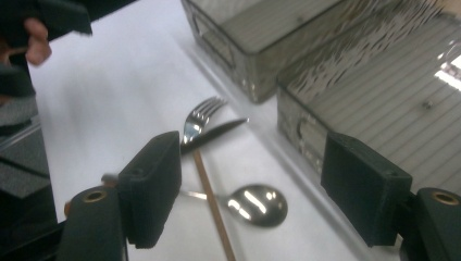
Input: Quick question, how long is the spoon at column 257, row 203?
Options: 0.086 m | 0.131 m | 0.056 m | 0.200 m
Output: 0.056 m
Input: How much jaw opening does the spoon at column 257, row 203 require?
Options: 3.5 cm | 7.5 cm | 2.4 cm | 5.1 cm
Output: 3.5 cm
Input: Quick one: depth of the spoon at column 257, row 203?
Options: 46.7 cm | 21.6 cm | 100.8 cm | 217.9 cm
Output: 21.6 cm
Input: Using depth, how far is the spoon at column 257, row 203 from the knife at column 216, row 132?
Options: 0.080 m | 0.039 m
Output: 0.080 m
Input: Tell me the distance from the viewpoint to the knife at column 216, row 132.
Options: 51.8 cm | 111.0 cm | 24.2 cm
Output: 24.2 cm
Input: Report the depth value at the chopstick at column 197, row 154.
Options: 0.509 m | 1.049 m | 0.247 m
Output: 0.247 m
